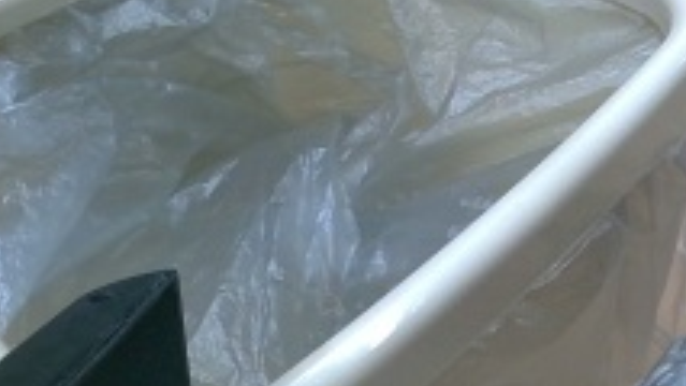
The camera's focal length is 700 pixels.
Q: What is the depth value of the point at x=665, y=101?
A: roughly 137mm
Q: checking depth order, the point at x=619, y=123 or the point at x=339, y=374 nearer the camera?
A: the point at x=339, y=374
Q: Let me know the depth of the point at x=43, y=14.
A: roughly 212mm
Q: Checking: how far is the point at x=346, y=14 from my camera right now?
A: roughly 226mm
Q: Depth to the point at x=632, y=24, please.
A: roughly 170mm
